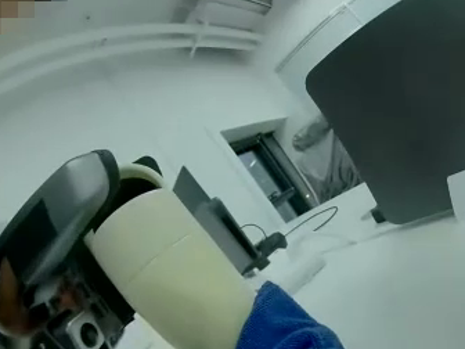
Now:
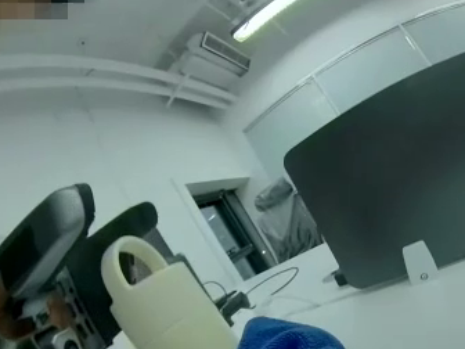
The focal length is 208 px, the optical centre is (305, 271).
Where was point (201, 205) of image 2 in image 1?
[239, 152]
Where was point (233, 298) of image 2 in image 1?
[271, 240]
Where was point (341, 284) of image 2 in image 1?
[379, 221]
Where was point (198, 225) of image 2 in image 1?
[238, 172]
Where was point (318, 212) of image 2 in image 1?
[352, 143]
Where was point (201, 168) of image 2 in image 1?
[235, 113]
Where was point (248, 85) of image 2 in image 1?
[274, 22]
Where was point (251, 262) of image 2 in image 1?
[293, 205]
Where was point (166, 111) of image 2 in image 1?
[190, 62]
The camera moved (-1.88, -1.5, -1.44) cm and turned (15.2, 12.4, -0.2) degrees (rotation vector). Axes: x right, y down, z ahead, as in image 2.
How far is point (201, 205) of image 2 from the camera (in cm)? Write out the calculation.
In image 1: (239, 152)
Lens distortion: too large to triangulate
Depth by eye: about 224.8 cm
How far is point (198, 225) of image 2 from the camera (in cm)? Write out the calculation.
In image 1: (238, 172)
Lens distortion: too large to triangulate
Depth by eye: about 177.6 cm
